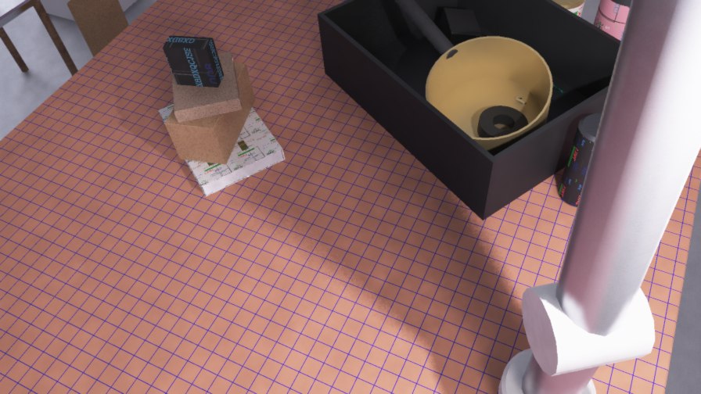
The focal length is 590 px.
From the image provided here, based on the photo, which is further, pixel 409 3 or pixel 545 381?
pixel 409 3

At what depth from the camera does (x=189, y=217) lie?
33.71 inches

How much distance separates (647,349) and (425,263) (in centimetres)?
33.0

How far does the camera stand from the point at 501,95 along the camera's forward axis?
90.8 centimetres

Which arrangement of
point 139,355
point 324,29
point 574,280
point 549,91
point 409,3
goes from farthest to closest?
point 324,29, point 409,3, point 549,91, point 139,355, point 574,280

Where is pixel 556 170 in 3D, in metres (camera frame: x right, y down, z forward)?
(0.297, -0.038, 0.857)

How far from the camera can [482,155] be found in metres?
0.737

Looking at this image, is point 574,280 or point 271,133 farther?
point 271,133

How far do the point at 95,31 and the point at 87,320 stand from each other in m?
1.501

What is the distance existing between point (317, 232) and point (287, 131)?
8.15 inches

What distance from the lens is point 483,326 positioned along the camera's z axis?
721 millimetres

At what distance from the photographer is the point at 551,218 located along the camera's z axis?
2.664ft

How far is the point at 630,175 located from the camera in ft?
1.170

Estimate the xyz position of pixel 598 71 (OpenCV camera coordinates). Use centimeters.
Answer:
(37.6, -19.0, 90.1)

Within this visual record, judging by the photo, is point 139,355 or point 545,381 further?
point 139,355

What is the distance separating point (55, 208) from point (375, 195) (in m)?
0.477

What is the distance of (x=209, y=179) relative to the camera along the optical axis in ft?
2.846

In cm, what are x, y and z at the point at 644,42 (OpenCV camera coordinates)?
(15.1, -7.9, 30.5)

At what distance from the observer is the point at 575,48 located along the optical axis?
3.013ft

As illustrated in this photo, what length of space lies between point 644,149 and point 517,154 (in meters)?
0.411

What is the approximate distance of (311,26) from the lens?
3.677ft

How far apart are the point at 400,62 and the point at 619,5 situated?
0.351 metres

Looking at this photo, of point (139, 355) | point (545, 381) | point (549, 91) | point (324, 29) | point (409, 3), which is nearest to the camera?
point (545, 381)
